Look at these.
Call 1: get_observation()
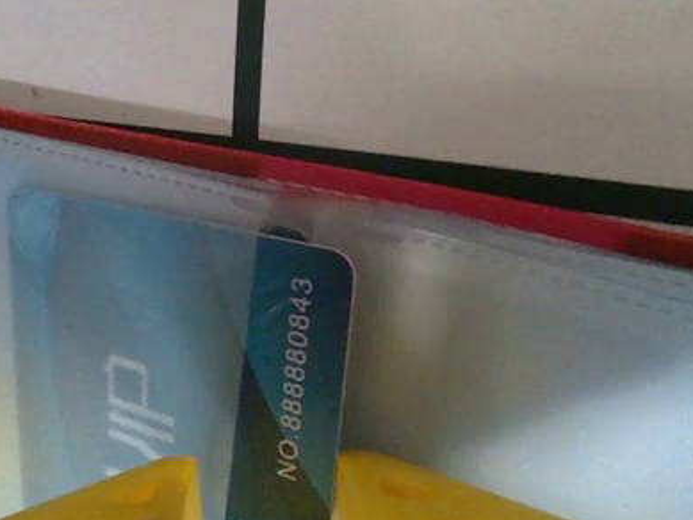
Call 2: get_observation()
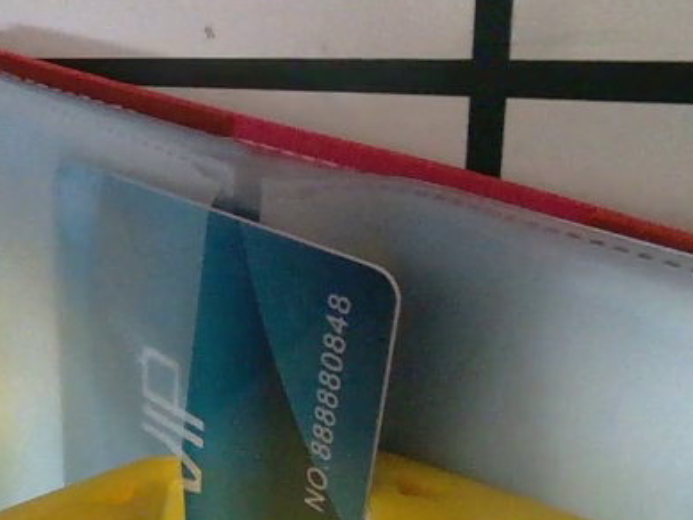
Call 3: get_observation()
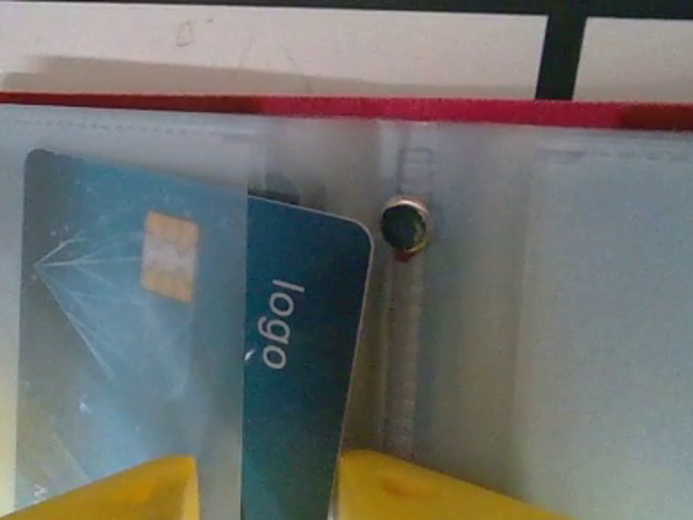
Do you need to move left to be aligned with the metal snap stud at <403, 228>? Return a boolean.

false

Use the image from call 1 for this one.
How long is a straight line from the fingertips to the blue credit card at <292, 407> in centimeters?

1.4

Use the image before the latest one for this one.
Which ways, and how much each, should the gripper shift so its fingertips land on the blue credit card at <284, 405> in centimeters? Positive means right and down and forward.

[0.2, -2.0, -0.7]

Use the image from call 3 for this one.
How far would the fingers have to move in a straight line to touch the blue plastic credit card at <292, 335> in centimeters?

2.4

